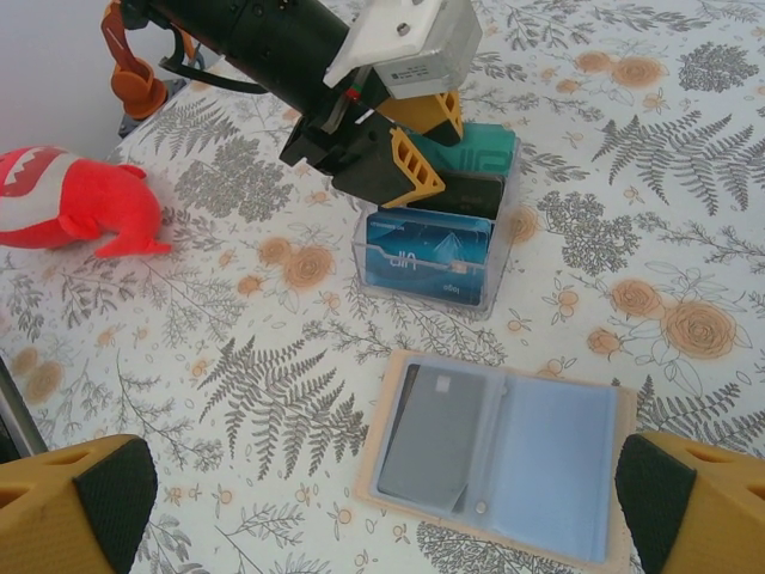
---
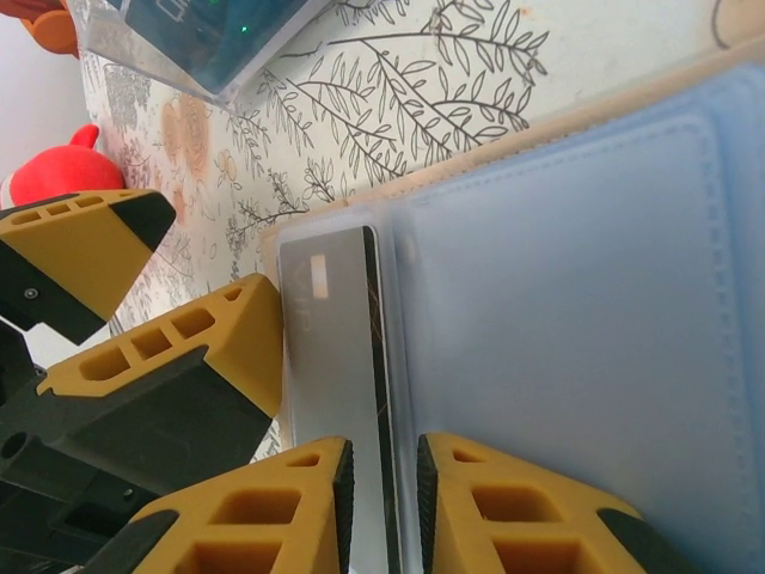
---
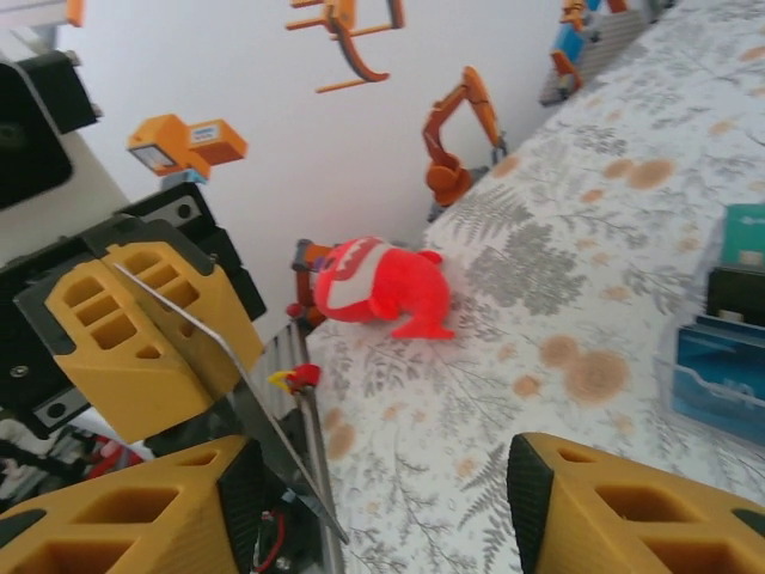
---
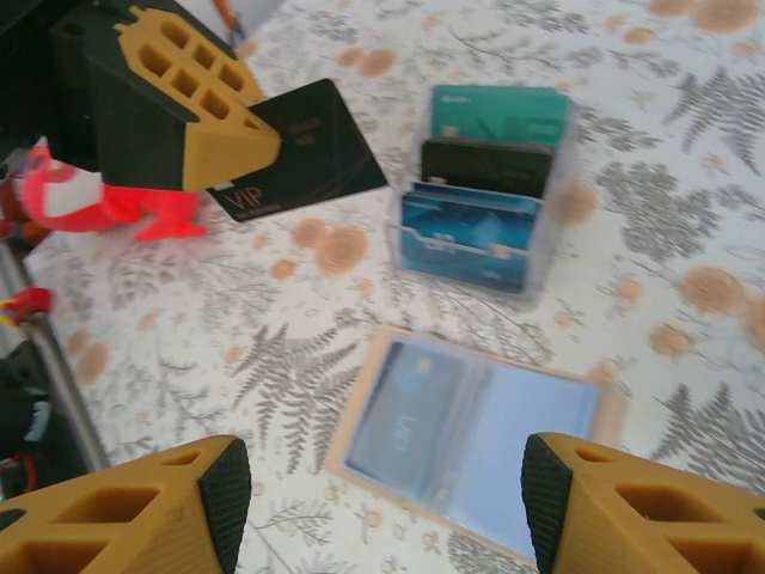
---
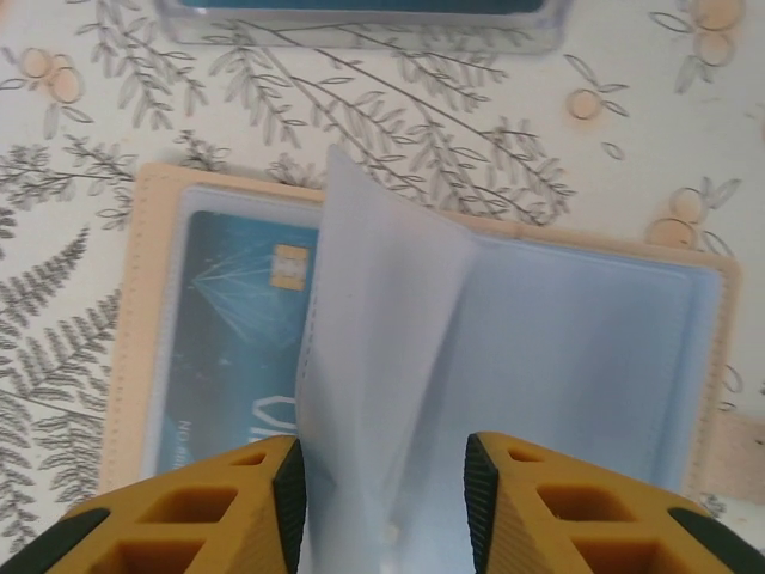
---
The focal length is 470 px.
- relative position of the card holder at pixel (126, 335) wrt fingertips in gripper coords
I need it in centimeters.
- Left: 7.3 cm / up: 0.2 cm / forward: 4.3 cm
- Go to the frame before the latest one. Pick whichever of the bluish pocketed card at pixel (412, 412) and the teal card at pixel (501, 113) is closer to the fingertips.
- The bluish pocketed card
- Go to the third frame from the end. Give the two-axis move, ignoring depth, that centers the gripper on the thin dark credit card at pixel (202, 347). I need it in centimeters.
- Left: 5.0 cm / up: 0.0 cm
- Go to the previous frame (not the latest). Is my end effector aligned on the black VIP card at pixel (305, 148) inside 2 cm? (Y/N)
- N
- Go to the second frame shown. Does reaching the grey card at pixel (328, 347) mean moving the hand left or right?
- Left
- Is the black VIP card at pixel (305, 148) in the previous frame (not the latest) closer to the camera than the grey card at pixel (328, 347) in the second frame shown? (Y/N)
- N
